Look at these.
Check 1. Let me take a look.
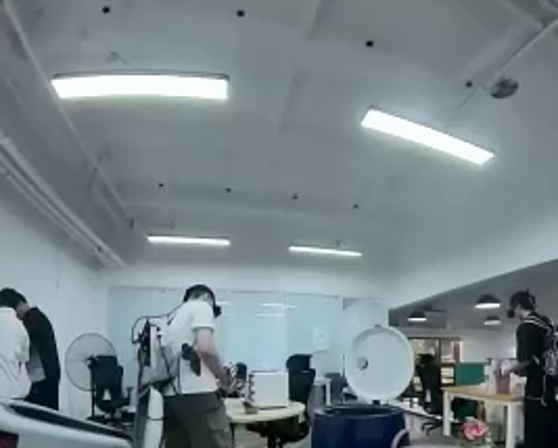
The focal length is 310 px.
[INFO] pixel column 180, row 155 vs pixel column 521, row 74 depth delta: 2.08m
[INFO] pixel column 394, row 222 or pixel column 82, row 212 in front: Pixel column 82, row 212
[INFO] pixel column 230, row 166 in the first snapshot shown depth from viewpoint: 4.73m
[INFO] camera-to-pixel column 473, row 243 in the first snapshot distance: 3.94m
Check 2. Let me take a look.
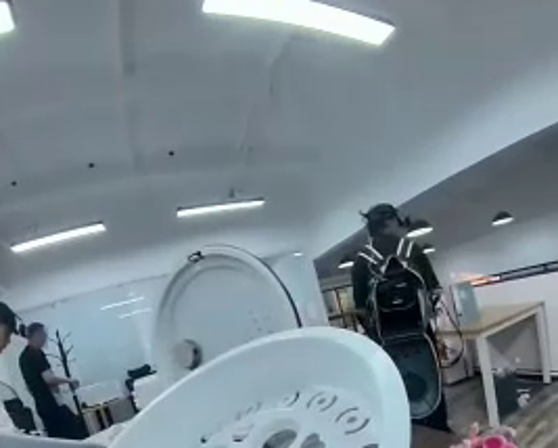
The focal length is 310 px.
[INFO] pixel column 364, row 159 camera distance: 4.25m
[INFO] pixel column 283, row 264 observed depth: 6.06m
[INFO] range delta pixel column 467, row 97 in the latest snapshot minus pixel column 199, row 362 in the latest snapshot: 2.32m
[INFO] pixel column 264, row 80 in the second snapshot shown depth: 3.68m
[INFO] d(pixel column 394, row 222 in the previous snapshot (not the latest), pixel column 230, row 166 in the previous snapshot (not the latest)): 3.09m
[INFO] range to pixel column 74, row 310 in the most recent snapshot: 4.77m
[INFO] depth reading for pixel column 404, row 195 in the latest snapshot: 3.66m
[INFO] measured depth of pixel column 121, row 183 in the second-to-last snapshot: 5.15m
